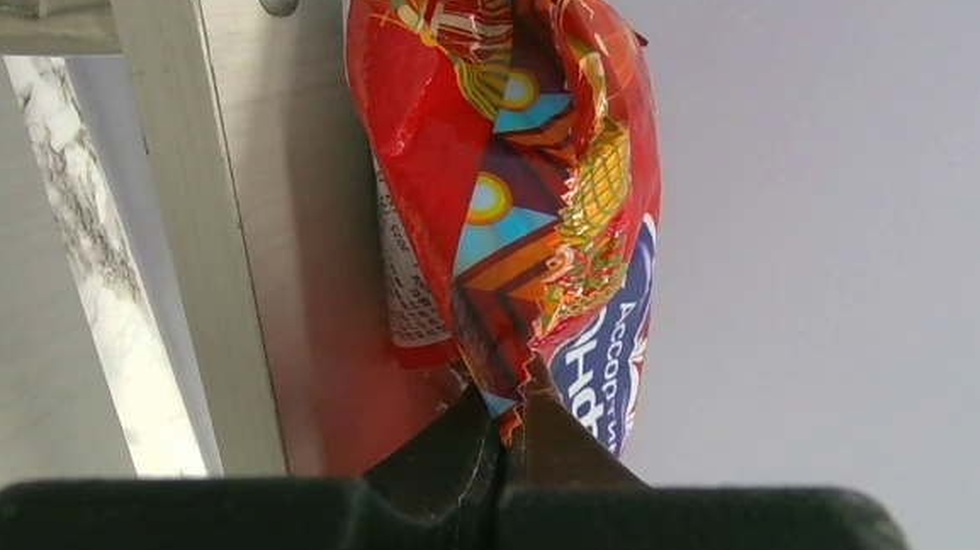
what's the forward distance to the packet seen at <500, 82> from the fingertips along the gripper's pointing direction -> 1.0 cm
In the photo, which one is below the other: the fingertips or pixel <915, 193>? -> the fingertips
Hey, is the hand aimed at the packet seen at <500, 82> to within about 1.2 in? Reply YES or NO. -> NO
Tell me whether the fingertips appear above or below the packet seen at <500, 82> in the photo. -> below
